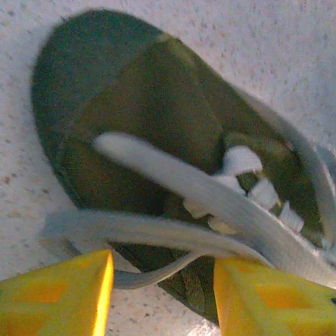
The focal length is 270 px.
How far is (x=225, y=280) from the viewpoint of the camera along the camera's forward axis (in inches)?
3.14

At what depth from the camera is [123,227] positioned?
9.2cm

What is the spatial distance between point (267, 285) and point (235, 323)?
1.3 cm

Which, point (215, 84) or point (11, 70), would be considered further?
point (11, 70)

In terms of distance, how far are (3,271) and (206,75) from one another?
0.429ft

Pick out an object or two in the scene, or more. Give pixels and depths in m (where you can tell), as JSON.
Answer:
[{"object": "whitish laces", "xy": [216, 203]}, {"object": "shoe", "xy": [140, 92], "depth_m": 0.119}]

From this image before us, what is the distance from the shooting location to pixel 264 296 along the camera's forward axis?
0.236ft

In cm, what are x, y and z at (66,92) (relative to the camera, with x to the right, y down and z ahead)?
(-4.3, -3.2, 11.4)

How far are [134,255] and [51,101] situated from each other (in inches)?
2.91

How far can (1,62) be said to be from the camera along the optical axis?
0.470 feet

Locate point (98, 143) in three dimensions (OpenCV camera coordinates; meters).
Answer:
(-0.028, -0.010, 0.108)

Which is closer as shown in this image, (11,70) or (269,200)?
(269,200)

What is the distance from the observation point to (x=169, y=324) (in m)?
0.141

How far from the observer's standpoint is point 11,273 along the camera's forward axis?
0.407 ft

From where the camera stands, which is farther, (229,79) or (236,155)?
(229,79)

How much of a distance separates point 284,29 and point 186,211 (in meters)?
0.187

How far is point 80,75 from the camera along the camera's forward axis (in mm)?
116

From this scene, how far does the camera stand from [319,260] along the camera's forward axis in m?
0.088
